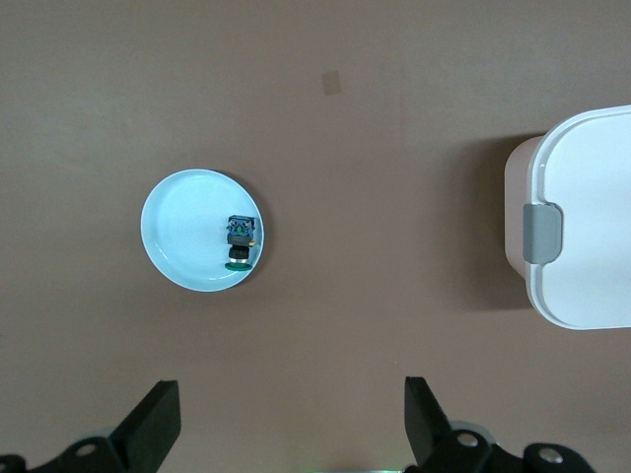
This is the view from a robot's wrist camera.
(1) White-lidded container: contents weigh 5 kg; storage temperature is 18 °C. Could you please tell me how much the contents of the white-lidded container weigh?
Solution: The contents of the white-lidded container weigh 5 kg.
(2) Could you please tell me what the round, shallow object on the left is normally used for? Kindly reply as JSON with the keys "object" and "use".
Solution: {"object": "plate", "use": "holding or serving food"}
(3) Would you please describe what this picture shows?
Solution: A small toy figure lies on a light blue plate on a plain brownish surface, with a white-lidded container with a grey latch to the right and two dark gripper fingers at the bottom edge.
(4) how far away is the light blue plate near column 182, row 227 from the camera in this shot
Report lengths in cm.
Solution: 58.1 cm
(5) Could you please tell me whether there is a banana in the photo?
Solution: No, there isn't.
